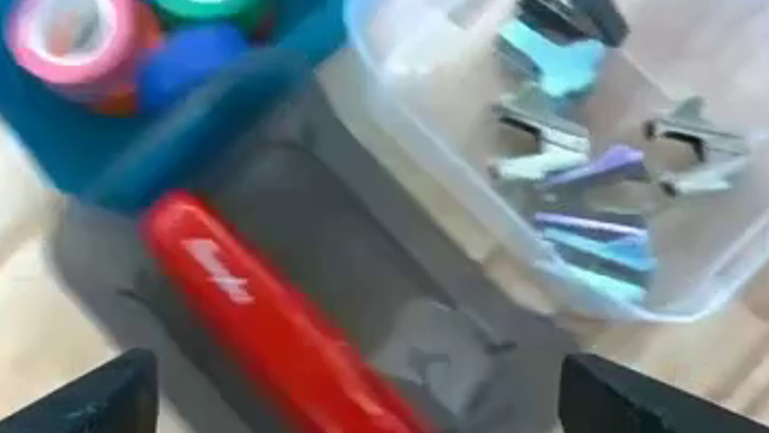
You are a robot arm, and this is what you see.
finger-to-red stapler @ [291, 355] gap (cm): 18
